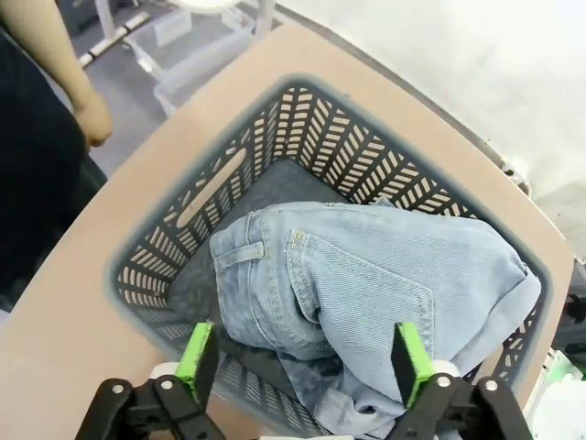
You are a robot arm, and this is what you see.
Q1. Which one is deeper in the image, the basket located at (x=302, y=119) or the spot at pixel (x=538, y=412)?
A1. the spot at pixel (x=538, y=412)

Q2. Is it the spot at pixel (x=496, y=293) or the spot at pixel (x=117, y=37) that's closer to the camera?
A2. the spot at pixel (x=496, y=293)

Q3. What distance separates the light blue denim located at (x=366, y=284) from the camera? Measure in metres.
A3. 0.209 m

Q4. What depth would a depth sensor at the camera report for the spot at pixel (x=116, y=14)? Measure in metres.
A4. 1.452 m

